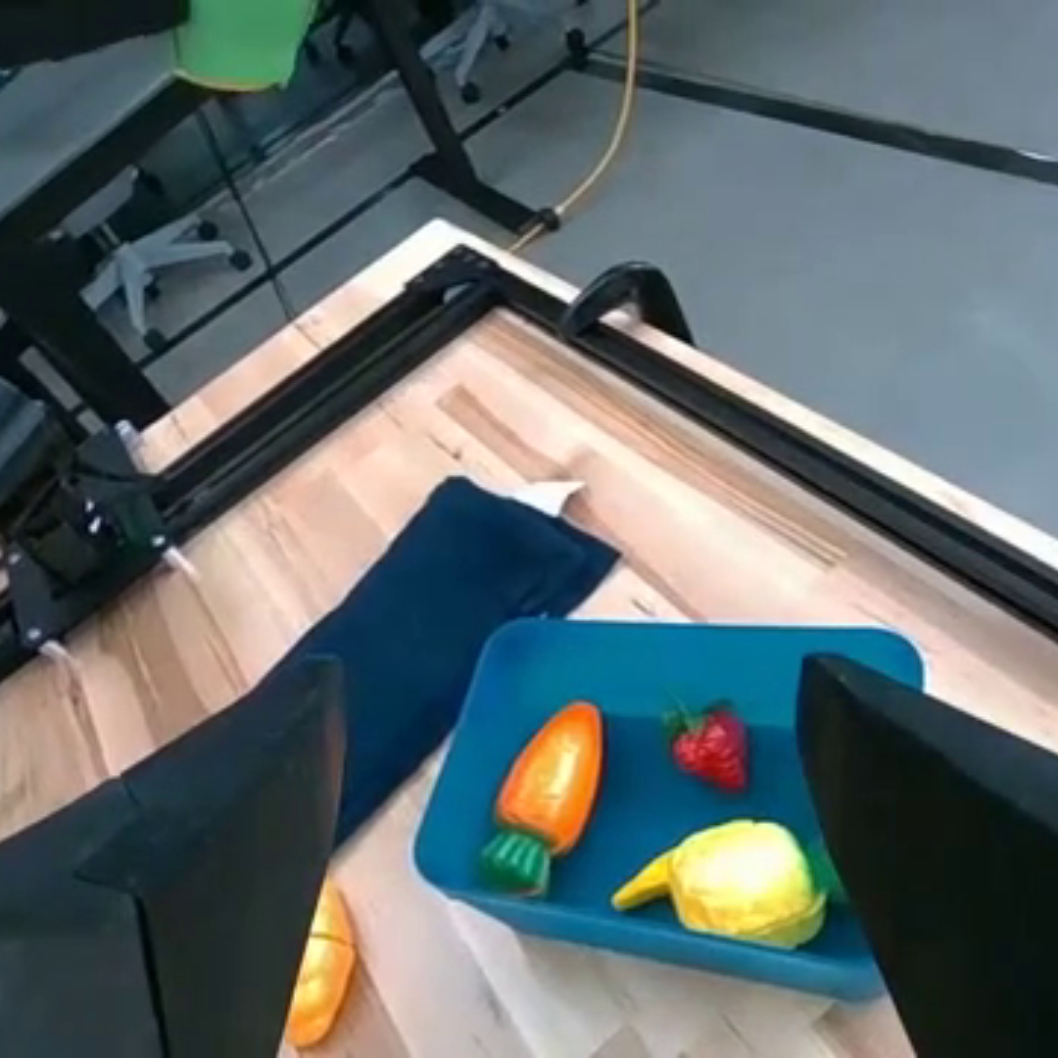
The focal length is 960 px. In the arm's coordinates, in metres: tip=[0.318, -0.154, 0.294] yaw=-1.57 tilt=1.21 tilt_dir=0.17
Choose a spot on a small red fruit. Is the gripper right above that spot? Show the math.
Small red fruit: at (712, 747)
Where the gripper would land: below the picture
Error right in the picture: about -0.024 m
Error up in the picture: about 0.164 m
Picture right, in the arm's axes = (cos(yaw), sin(yaw)) = (cos(-1.57), sin(-1.57)) = (0.001, -1.000)
Picture up, in the arm's axes = (-sin(yaw), cos(yaw)) = (1.000, 0.001)
Move = error right * picture right + error up * picture up = -0.024 * (0.001, -1.000) + 0.164 * (1.000, 0.001) = (0.164, 0.024) m
New position = tip + move = (0.318, -0.154) + (0.164, 0.024) = (0.482, -0.130) m
Length of the move = sqrt(0.164^2 + 0.024^2) = 0.166 m
Lined up (within 0.02 m)? 0.166 >= 0.02, so no
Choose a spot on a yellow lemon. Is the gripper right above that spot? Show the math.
Yellow lemon: at (739, 880)
Where the gripper would land: below the picture
Error right in the picture: about -0.021 m
Error up in the picture: about 0.097 m
Picture right, in the arm's axes = (cos(yaw), sin(yaw)) = (cos(-1.57), sin(-1.57)) = (0.001, -1.000)
Picture up, in the arm's axes = (-sin(yaw), cos(yaw)) = (1.000, 0.001)
Move = error right * picture right + error up * picture up = -0.021 * (0.001, -1.000) + 0.097 * (1.000, 0.001) = (0.097, 0.021) m
New position = tip + move = (0.318, -0.154) + (0.097, 0.021) = (0.415, -0.133) m
Length of the move = sqrt(0.097^2 + 0.021^2) = 0.099 m
Lined up (within 0.02 m)? 0.099 >= 0.02, so no
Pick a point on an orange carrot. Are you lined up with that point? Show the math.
Orange carrot: at (545, 792)
Where the gripper would land: below the picture
Error right in the picture: about -0.097 m
Error up in the picture: about 0.156 m
Picture right, in the arm's axes = (cos(yaw), sin(yaw)) = (cos(-1.57), sin(-1.57)) = (0.001, -1.000)
Picture up, in the arm's axes = (-sin(yaw), cos(yaw)) = (1.000, 0.001)
Move = error right * picture right + error up * picture up = -0.097 * (0.001, -1.000) + 0.156 * (1.000, 0.001) = (0.156, 0.097) m
New position = tip + move = (0.318, -0.154) + (0.156, 0.097) = (0.474, -0.057) m
Length of the move = sqrt(0.156^2 + 0.097^2) = 0.184 m
Lined up (within 0.02 m)? 0.184 >= 0.02, so no
